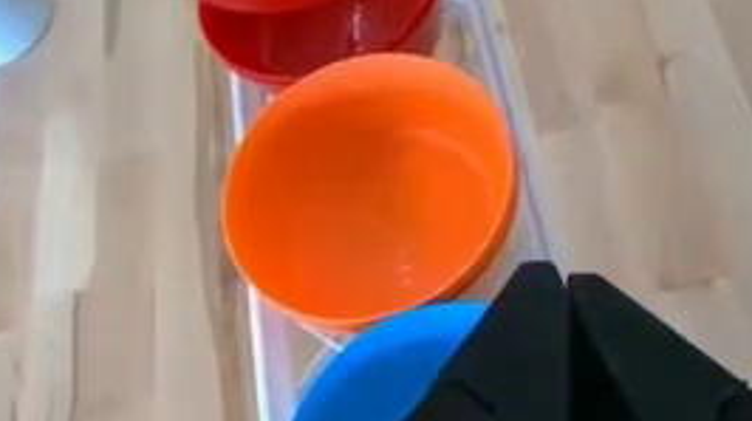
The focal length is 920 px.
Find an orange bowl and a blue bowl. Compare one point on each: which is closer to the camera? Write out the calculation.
Orange bowl: at (366, 210), depth ≈ 40.1 cm
Blue bowl: at (374, 382), depth ≈ 33.4 cm
Compare the depths: 33.4 < 40.1
Closer: blue bowl
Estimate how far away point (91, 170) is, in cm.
64.5
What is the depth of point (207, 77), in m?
0.67
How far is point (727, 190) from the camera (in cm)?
54.9
